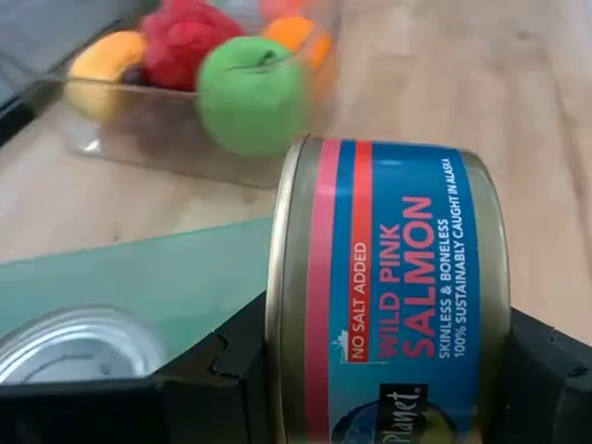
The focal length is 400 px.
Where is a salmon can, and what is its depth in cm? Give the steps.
Location: (386, 322)
Edges: (268, 289), (507, 289)
Size in pixels = 507 − 268 = 239 px
Physical size ≈ 4.6 cm
Distance = focal length × physical size / size in pixels = 400 × 4.6 / 239 = 7.7 cm
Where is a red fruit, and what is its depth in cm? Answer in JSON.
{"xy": [189, 26], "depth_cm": 29.4}
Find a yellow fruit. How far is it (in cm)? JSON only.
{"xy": [101, 63], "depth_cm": 34.5}
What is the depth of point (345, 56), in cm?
47.8
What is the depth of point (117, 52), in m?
0.35
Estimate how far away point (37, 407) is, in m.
0.04
